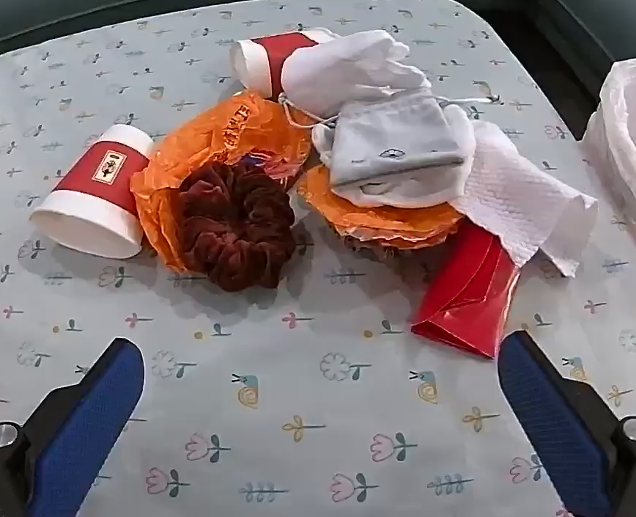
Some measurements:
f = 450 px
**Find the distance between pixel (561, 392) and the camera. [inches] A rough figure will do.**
3

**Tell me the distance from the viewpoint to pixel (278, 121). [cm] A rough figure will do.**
32

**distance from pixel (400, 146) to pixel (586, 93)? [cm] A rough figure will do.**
87

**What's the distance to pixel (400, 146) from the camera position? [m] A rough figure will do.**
0.26

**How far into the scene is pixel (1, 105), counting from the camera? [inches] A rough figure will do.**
14

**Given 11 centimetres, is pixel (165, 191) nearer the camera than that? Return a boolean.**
False

